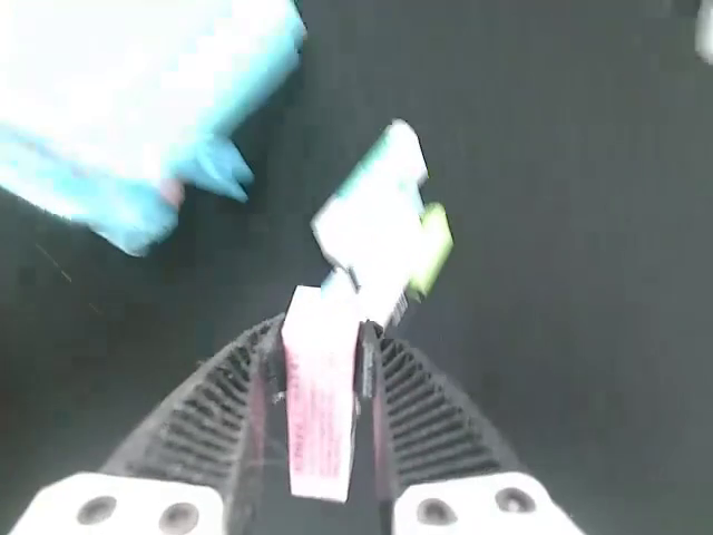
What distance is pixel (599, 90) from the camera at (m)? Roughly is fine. Close to 0.36 meters.
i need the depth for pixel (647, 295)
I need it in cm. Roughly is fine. About 35 centimeters from the camera.
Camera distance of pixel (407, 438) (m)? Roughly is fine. That's 0.09 meters.
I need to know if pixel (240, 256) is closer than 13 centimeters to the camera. no
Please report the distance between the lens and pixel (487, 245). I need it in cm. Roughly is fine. That's 33 centimeters.
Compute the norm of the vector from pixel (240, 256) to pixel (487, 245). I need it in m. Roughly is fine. It's about 0.16 meters.
